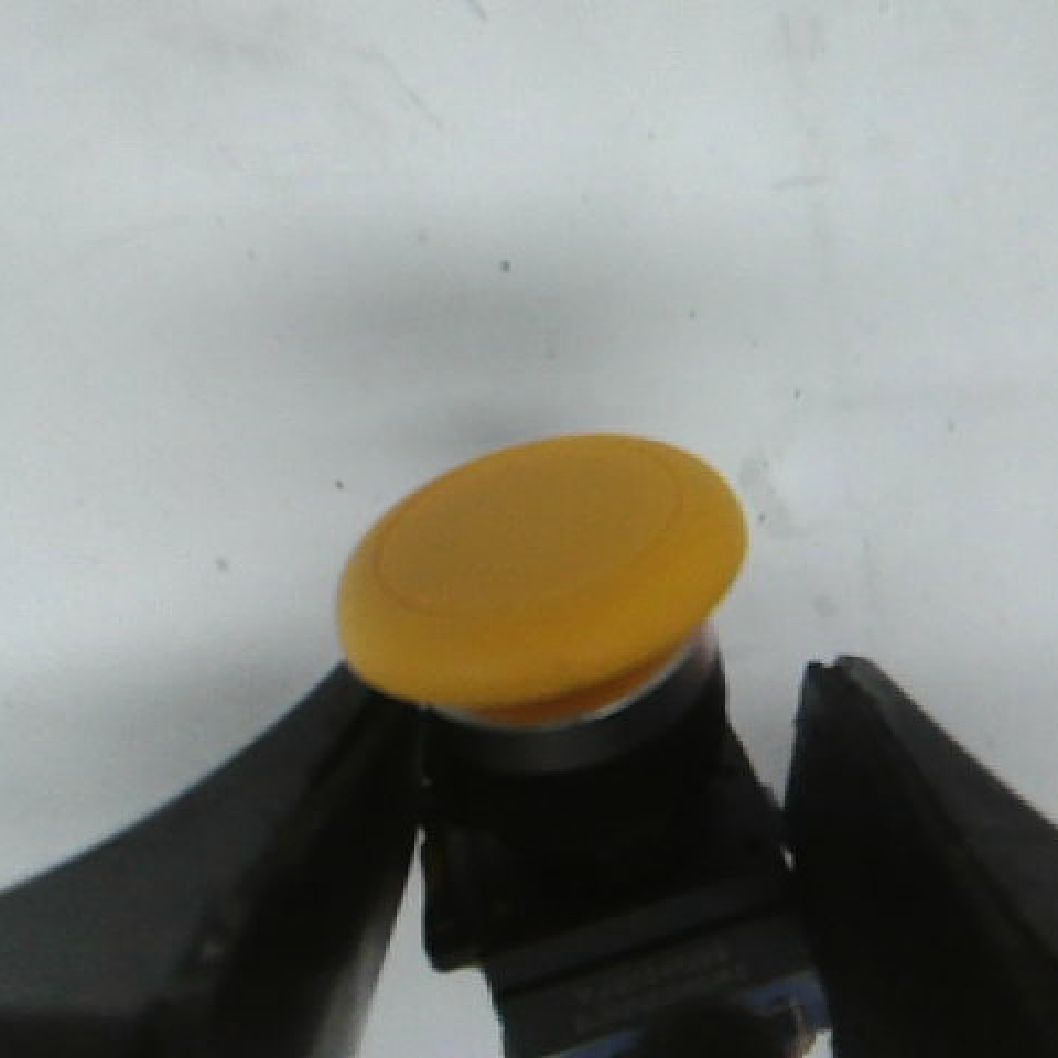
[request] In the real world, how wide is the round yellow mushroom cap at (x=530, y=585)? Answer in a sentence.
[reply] Measured across, the round yellow mushroom cap at (x=530, y=585) comes to 4.0 centimeters.
